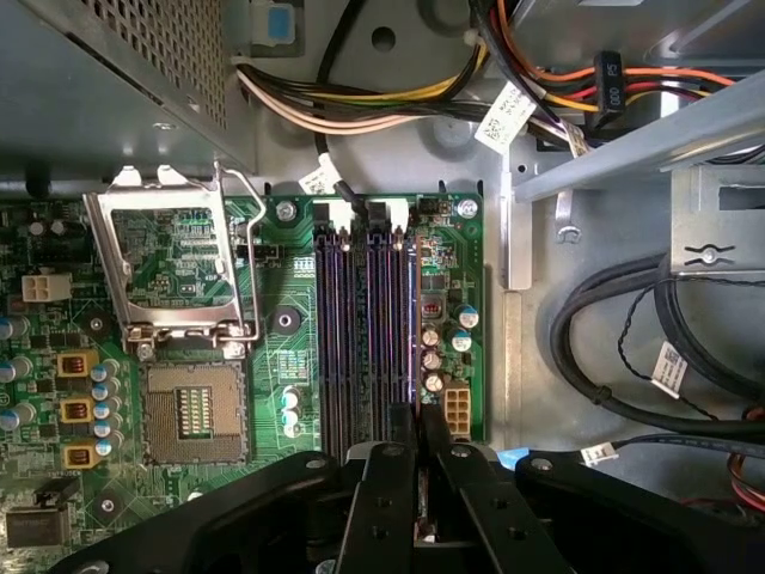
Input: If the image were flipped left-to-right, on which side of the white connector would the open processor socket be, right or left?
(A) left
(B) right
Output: B
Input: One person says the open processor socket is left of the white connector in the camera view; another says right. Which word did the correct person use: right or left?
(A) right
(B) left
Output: B
